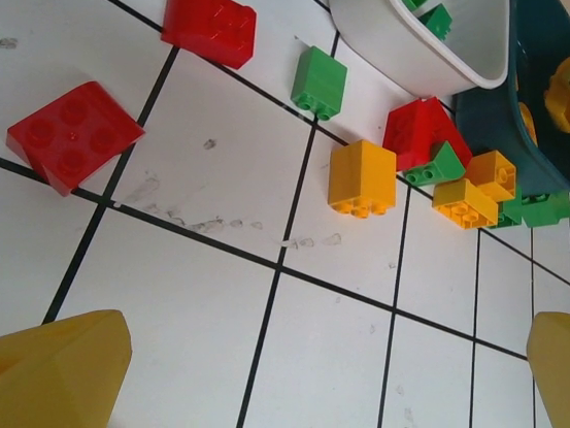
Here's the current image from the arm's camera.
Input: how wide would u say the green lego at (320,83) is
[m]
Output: 0.034 m.
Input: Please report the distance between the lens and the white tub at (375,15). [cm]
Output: 27.9 cm.
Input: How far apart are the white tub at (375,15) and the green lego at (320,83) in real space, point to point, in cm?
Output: 6.2 cm.
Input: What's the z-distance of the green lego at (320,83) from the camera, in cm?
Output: 27.0 cm.
